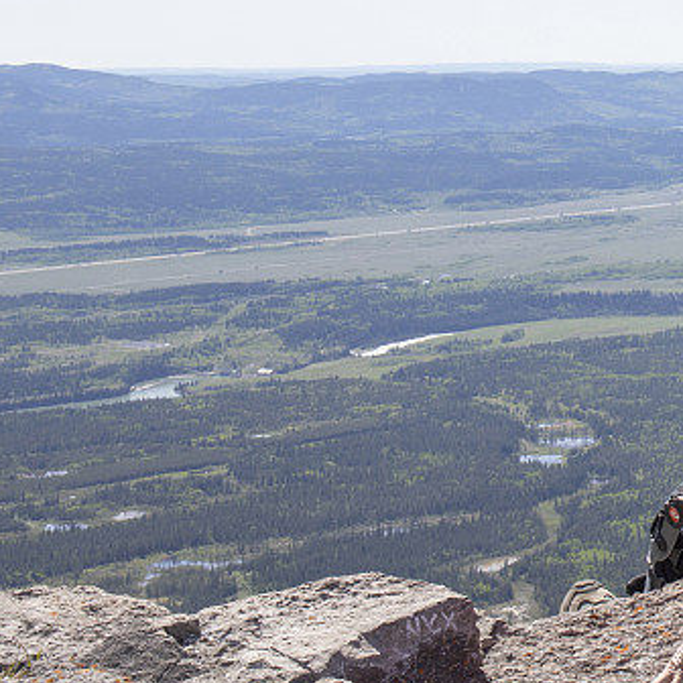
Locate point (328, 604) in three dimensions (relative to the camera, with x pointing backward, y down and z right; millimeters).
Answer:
(-5186, 993, -39)

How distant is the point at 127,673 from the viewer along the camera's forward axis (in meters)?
4.66

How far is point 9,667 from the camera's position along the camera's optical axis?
15.4 ft

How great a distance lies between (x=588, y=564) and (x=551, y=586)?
12.7ft

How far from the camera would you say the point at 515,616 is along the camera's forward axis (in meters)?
5.53

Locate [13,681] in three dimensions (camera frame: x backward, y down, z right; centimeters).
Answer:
(-458, 110, -107)

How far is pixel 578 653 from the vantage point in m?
4.93

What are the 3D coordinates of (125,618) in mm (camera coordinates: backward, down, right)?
(-4993, 989, -774)

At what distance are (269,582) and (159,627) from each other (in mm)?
76114

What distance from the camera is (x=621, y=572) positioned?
6951 cm

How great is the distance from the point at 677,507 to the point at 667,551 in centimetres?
39

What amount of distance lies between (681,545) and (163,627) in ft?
6.46

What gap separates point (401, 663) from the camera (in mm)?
4671

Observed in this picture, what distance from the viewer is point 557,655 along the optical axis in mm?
4967

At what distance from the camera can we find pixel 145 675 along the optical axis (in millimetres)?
4667

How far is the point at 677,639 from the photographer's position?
4811mm
